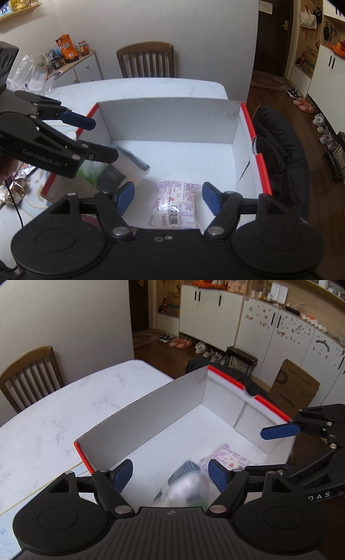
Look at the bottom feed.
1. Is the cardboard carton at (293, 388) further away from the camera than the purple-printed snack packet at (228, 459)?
Yes
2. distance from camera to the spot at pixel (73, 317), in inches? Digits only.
28
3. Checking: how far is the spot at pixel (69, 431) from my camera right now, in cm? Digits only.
32
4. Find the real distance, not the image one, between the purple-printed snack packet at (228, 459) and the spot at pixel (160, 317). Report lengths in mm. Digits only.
2869
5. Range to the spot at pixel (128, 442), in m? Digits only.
0.27
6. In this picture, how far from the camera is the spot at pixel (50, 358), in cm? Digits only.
73
